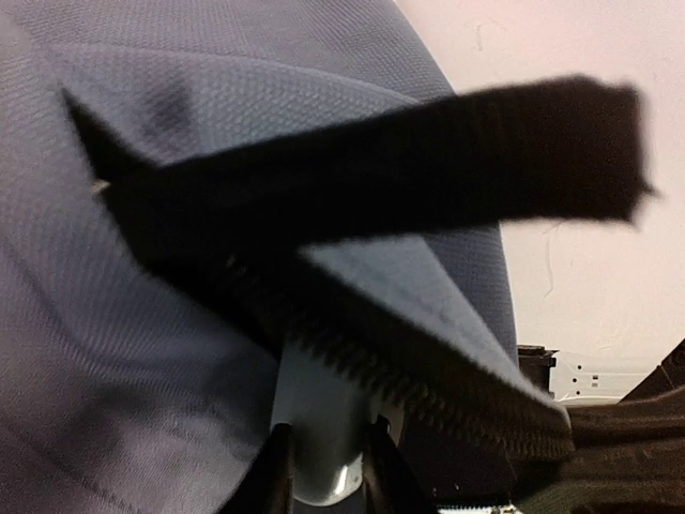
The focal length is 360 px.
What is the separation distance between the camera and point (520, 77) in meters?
0.48

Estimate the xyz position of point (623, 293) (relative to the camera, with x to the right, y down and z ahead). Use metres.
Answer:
(0.516, 0.077, 0.504)

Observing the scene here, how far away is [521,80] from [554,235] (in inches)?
10.41

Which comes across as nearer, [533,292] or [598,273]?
[598,273]

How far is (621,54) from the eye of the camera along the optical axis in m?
0.38

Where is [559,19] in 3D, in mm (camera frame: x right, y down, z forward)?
(350, -357, 411)

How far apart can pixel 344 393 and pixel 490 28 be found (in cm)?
61.1

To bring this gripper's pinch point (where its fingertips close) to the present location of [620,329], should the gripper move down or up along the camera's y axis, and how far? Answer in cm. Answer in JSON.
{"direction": "down", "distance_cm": 9.5}

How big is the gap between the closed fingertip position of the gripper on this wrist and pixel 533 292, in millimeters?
633

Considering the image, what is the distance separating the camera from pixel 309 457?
0.254 ft

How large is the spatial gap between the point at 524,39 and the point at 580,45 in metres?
0.09

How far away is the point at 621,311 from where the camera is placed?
514mm

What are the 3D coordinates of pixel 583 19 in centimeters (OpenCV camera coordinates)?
(38.4, -35.3, 38.9)

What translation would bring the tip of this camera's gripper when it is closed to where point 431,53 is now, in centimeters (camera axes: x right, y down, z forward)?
(16.6, -38.5, 44.5)

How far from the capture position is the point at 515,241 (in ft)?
1.95

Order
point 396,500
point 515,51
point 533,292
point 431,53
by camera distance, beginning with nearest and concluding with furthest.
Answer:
point 396,500
point 515,51
point 431,53
point 533,292

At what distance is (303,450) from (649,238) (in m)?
0.65

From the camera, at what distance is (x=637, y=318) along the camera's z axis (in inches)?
19.56

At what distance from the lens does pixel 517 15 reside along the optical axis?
0.44 metres

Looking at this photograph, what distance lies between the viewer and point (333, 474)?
7.6 cm

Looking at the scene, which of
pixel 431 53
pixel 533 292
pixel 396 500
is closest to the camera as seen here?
pixel 396 500

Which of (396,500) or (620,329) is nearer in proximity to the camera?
(396,500)

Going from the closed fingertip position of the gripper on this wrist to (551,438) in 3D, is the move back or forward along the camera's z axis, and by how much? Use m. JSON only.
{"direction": "back", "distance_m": 0.035}

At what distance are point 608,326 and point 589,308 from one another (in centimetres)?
5.6

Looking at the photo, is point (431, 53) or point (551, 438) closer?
point (551, 438)

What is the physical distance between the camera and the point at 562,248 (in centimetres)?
54.8
